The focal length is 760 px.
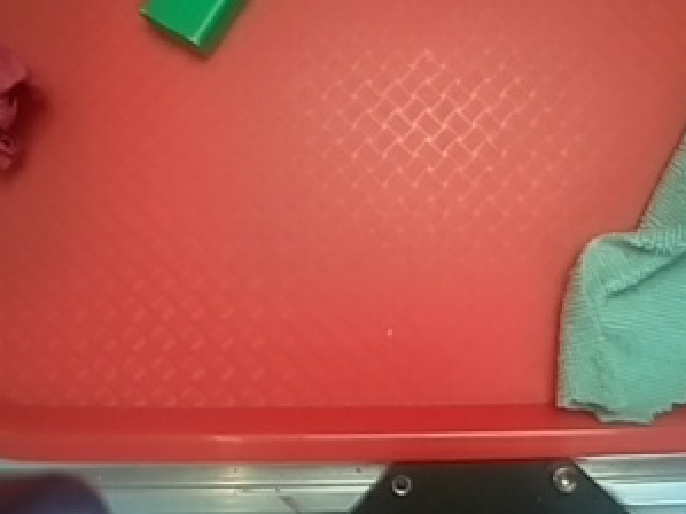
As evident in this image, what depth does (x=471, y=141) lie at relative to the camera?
0.290m

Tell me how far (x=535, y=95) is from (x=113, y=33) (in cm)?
16.9

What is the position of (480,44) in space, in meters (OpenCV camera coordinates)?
(0.053, -0.083, 0.293)

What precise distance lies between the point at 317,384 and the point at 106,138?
126 mm

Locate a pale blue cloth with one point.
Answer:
(682, 255)

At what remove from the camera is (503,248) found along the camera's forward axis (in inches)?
11.26

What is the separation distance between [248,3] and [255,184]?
0.238 ft

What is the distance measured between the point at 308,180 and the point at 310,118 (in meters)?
0.024

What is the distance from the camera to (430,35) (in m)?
0.295

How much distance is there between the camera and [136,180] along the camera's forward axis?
0.303 meters

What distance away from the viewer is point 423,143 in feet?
0.959

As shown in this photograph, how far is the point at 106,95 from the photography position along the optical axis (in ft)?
1.003

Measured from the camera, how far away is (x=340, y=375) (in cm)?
28.9

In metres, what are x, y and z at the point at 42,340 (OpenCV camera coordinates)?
(-0.116, 0.032, 0.301)

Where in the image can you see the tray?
(421, 416)

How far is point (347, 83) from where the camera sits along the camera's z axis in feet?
0.976
